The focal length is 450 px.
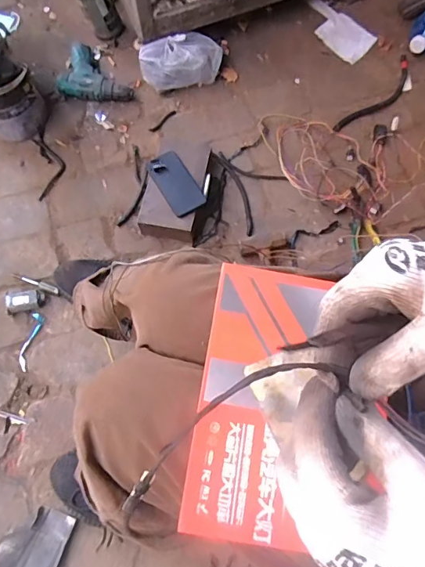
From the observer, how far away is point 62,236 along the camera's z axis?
97.2 cm

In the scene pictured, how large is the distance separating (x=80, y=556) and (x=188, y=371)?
56.7 cm

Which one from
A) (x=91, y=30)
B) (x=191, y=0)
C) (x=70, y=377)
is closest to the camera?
(x=70, y=377)

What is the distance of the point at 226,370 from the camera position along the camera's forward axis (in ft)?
1.198

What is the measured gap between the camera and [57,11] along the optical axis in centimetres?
112.9

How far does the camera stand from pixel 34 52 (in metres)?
1.121

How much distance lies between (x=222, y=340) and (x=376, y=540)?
0.618 feet

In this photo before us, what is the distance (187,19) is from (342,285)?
0.962 metres

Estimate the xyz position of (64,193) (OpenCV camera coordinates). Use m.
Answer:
(-0.325, -0.200, 1.003)

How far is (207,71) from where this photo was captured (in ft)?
3.468

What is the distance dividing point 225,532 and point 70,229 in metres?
0.780

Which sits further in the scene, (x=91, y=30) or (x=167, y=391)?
(x=91, y=30)

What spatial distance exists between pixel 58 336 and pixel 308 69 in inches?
33.86

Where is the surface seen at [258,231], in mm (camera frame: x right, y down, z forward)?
(101, -113, 977)

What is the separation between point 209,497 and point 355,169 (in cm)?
88.5

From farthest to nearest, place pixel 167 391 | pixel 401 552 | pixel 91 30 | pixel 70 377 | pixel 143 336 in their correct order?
pixel 91 30 > pixel 70 377 > pixel 143 336 > pixel 167 391 > pixel 401 552

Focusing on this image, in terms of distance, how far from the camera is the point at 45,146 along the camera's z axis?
3.423ft

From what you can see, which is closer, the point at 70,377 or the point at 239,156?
the point at 70,377

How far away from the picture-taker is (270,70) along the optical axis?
1097 mm

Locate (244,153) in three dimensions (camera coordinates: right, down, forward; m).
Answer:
(0.074, -0.299, 1.035)

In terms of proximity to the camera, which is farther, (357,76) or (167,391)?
(357,76)

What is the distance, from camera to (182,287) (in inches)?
17.34

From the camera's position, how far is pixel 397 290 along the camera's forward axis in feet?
0.824
